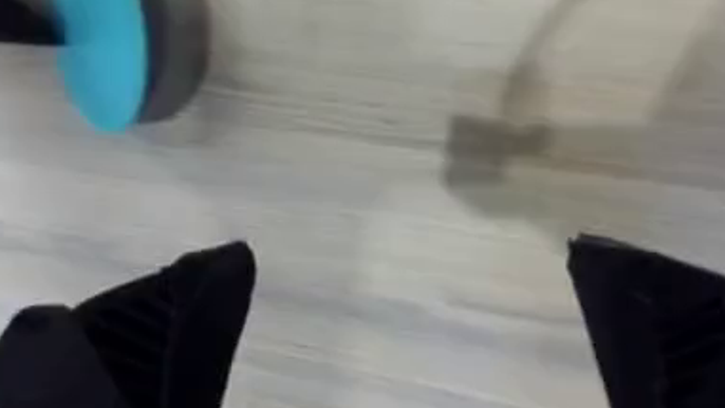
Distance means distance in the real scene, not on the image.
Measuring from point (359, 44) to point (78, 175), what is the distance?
21.4 centimetres

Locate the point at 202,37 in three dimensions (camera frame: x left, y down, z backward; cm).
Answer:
(9.4, -9.8, -41.5)

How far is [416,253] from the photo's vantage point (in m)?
0.405

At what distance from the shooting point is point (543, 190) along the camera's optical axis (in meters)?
0.371

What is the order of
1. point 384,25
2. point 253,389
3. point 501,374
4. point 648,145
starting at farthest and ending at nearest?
1. point 253,389
2. point 501,374
3. point 384,25
4. point 648,145

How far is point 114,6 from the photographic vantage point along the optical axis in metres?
0.414

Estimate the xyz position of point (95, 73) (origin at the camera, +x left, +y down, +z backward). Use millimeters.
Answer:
(161, -80, -433)

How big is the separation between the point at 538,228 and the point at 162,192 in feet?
0.777

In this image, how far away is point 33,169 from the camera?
480mm

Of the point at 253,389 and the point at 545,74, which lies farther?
the point at 253,389

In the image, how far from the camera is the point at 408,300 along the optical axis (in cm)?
41.4

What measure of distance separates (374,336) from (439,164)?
4.62 inches

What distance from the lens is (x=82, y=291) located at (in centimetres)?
49.5

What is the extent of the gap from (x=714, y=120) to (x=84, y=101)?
36.3 centimetres

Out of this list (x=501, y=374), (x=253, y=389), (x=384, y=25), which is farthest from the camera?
(x=253, y=389)

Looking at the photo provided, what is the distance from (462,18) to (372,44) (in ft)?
0.169

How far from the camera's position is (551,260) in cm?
37.9

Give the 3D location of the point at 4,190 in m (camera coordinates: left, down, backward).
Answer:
(0.245, -0.009, -0.493)

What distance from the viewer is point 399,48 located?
0.379 meters

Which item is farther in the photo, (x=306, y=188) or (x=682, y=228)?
(x=306, y=188)

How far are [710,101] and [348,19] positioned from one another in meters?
0.194

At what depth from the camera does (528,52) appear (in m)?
0.357

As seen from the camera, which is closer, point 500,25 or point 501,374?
point 500,25
